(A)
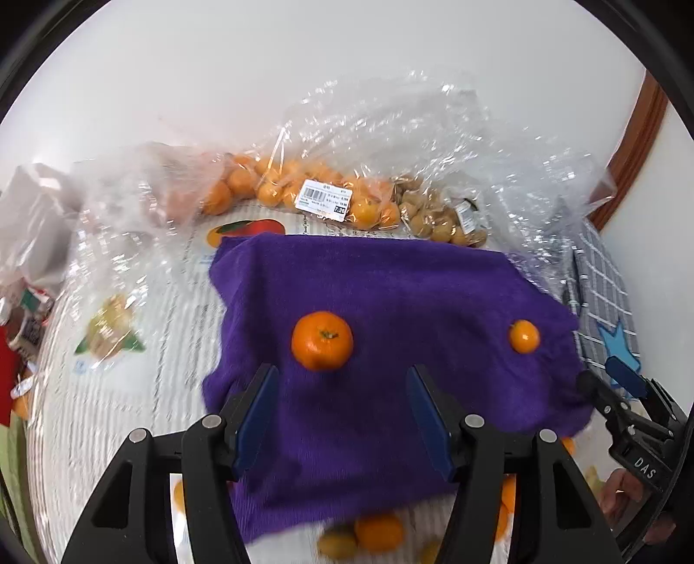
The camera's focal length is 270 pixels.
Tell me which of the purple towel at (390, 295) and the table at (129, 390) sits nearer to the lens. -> table
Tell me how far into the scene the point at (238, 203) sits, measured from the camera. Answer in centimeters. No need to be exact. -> 29
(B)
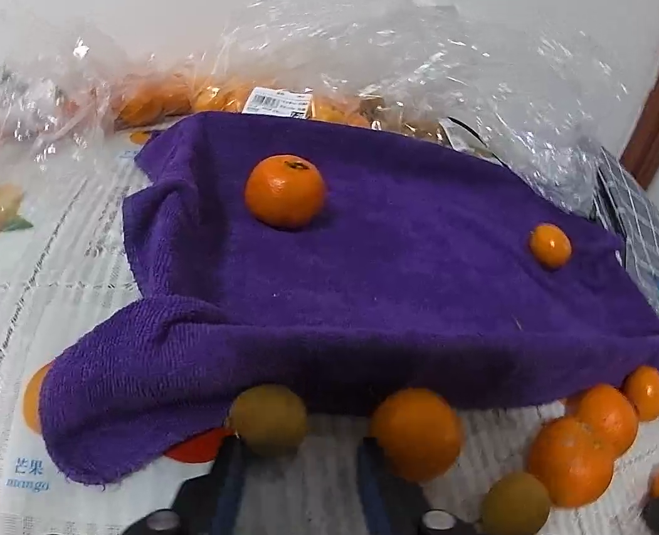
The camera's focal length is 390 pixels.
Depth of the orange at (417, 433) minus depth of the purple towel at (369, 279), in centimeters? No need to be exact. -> -9
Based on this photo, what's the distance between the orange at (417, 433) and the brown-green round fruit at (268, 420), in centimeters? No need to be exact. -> 5
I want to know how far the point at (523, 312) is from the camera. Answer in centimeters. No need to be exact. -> 21
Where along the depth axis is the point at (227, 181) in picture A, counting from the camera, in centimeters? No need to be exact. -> 27
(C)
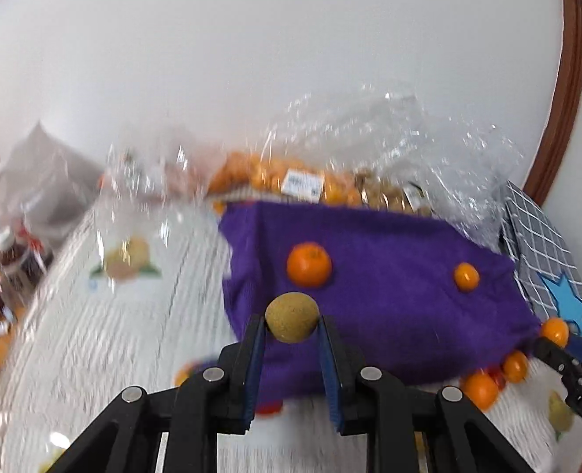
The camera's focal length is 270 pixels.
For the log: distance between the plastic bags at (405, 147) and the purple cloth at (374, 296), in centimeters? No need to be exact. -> 25
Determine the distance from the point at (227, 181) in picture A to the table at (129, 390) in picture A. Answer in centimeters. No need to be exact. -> 24
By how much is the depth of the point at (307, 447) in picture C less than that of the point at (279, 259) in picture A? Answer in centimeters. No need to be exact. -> 7
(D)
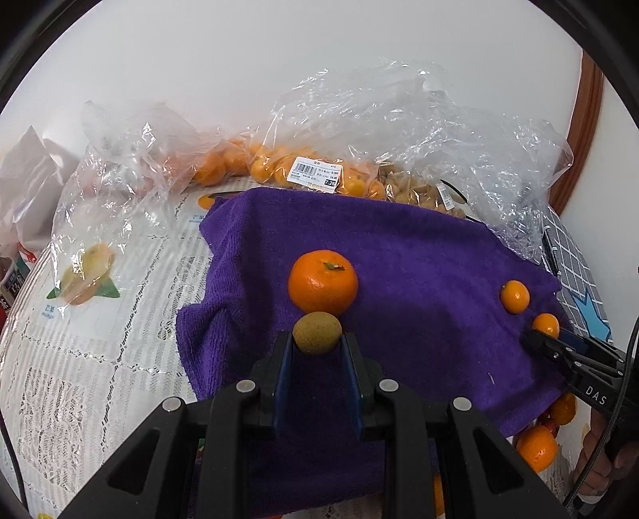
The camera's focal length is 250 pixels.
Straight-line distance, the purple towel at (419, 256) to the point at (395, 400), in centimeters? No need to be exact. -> 18
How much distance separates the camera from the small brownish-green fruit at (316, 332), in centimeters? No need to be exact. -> 11
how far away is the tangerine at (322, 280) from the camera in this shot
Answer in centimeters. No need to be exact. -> 14
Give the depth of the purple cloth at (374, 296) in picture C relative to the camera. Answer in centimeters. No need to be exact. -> 26
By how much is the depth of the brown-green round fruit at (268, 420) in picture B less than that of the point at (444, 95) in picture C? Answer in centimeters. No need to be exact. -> 31
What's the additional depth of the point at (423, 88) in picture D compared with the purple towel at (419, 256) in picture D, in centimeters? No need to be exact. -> 5
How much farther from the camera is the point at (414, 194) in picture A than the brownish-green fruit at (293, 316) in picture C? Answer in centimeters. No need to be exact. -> 18
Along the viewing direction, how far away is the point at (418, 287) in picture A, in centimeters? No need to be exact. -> 26
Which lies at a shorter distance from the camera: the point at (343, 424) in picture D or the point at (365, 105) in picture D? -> point at (343, 424) in picture D
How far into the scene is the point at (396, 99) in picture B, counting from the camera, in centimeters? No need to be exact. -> 36
